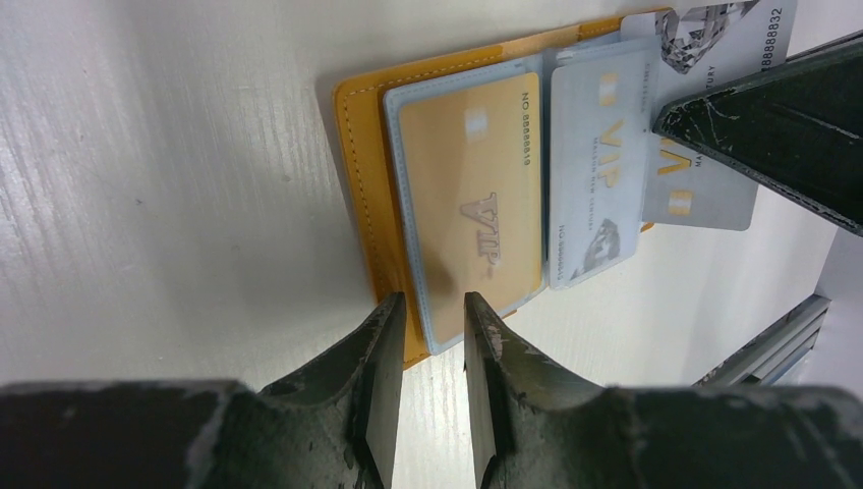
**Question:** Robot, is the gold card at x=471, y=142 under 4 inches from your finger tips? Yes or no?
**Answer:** Yes.

